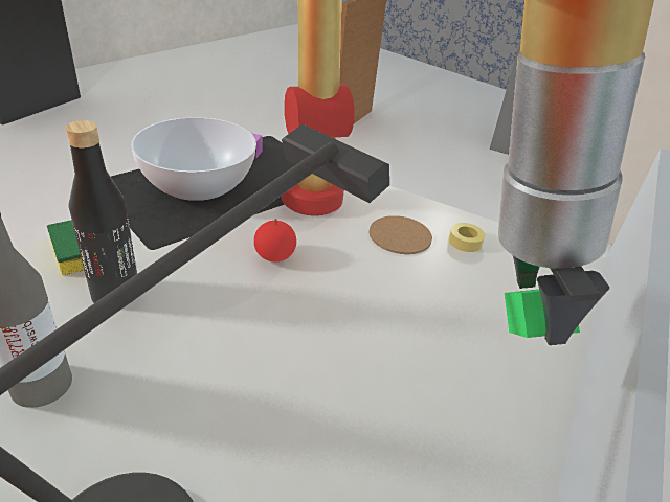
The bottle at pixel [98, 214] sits twenty-three inches from the camera.
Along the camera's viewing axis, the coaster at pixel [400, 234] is thirty-four inches out.
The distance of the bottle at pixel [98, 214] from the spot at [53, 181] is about ninety inches.
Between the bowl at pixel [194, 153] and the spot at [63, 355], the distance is twenty inches.
